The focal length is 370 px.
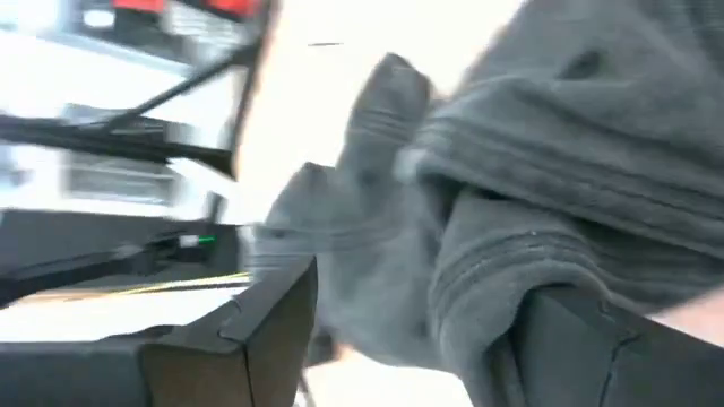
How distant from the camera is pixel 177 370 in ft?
0.136

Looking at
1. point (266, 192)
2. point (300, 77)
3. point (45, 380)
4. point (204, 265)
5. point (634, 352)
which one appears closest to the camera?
point (45, 380)

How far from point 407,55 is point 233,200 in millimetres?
473

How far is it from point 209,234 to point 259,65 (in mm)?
418

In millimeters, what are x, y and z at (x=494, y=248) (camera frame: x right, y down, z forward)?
(34, 10, 93)

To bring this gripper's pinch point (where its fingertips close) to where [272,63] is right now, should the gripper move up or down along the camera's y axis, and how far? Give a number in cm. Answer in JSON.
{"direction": "up", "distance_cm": 24.4}

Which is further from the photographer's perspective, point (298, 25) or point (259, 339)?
point (298, 25)

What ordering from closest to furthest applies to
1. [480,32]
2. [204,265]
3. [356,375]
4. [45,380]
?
[45,380] < [480,32] < [356,375] < [204,265]

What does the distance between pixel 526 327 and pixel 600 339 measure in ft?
0.076

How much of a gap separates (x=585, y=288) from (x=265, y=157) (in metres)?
0.538

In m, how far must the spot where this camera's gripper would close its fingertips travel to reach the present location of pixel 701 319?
0.124

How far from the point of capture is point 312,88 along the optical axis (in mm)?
444

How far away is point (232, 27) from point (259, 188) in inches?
106.39

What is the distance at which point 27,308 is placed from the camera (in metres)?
2.048

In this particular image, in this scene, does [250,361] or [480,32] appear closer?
[250,361]

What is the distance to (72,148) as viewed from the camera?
582 mm

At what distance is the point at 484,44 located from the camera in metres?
0.234

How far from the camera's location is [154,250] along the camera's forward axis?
782 mm

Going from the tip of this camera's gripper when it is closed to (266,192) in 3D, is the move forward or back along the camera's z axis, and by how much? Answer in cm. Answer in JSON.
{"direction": "forward", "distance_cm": 44.7}

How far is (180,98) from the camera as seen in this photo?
2.202 feet

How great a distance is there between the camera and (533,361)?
8.0 centimetres

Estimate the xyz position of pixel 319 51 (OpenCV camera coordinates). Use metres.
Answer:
(-0.052, -0.186, 0.436)

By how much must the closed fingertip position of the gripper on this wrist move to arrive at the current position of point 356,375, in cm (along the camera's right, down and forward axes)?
(-1.6, 13.3, 21.7)

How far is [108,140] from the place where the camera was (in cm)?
60.6

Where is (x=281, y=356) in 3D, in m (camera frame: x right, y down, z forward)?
(-0.017, 0.031, 0.075)

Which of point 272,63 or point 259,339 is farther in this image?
point 272,63

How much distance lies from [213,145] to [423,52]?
57.1 cm
